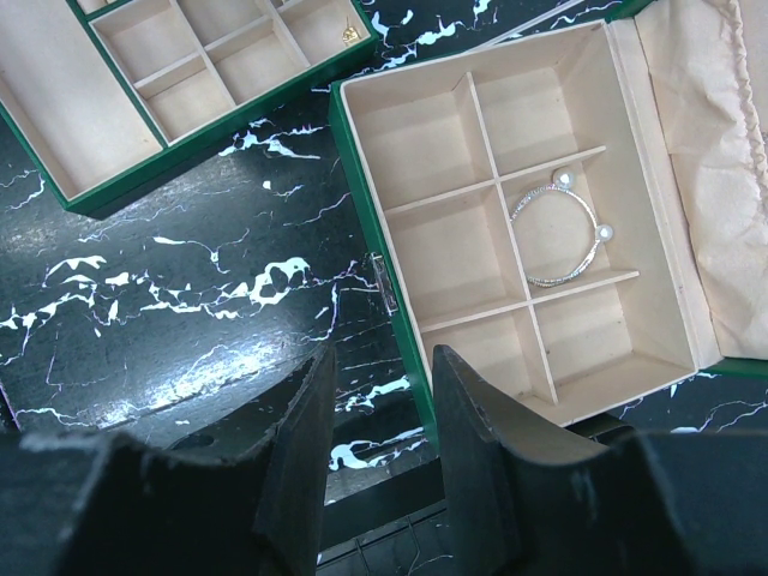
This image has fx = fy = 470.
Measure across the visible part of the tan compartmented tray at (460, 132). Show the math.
Actual size ≈ 22.4 cm
Edge pixels: (486, 50), (578, 419)
Apparent size = √((578 − 486)² + (419 − 50)²) = 380 px
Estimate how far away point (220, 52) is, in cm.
28.9
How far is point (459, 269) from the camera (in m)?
0.323
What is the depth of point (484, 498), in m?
0.070
